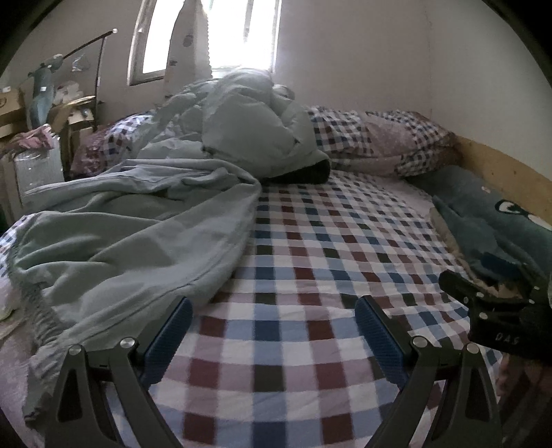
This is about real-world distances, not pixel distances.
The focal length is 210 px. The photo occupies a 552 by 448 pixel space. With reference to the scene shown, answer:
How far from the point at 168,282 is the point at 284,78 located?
1246 millimetres

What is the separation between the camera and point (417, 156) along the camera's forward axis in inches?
29.52

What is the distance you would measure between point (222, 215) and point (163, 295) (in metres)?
0.165

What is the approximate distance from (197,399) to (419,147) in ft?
3.547

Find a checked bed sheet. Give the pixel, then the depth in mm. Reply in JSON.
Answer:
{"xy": [311, 276], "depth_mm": 261}

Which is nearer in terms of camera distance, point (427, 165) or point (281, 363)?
point (281, 363)

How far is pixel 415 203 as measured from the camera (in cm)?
60.2

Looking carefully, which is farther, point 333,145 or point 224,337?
point 333,145

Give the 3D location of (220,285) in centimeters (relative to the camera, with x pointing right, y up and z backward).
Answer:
(-5.5, -4.9, -21.7)

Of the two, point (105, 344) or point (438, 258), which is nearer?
point (105, 344)

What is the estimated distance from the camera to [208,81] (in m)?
0.590

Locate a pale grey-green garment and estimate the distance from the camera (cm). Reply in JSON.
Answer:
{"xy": [114, 241], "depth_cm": 22.0}

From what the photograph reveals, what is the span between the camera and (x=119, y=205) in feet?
0.851

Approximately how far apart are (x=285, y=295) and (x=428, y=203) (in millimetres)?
761

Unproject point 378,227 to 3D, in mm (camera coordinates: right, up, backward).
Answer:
(223, 25, -409)

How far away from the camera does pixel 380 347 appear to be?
3.02 inches

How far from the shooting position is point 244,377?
136mm

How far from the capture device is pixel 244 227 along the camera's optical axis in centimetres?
28.9

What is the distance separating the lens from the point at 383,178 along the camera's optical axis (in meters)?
0.809
